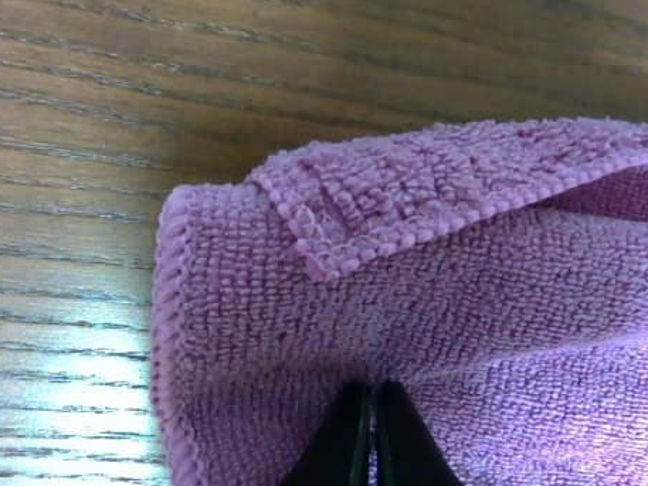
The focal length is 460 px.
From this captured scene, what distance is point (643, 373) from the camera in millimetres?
100

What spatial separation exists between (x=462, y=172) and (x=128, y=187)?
0.059 meters

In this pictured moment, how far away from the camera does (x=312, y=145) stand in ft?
0.286

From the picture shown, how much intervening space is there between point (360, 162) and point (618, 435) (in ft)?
0.305

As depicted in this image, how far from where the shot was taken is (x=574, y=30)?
90 mm

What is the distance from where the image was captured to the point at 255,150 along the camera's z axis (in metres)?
0.087

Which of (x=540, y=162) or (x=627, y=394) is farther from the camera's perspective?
(x=627, y=394)

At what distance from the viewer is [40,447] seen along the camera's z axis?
0.094 metres

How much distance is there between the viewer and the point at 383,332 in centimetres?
8.4

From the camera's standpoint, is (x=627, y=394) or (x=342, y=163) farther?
(x=627, y=394)

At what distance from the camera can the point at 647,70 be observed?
0.093 metres

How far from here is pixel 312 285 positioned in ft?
0.247

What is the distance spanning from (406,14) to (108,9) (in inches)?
2.05

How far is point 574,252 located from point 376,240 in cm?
4.2

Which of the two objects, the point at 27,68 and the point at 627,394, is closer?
the point at 27,68

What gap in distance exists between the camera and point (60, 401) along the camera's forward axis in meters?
0.092

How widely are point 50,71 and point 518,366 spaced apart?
0.340 feet

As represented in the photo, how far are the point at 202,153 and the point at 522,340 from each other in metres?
0.071

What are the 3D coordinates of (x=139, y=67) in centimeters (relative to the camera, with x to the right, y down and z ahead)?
(-3.2, -3.0, 8.3)

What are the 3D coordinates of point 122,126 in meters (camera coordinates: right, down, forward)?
(-0.035, -0.020, 0.084)

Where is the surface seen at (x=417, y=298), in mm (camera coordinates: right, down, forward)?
(17, 10, 82)
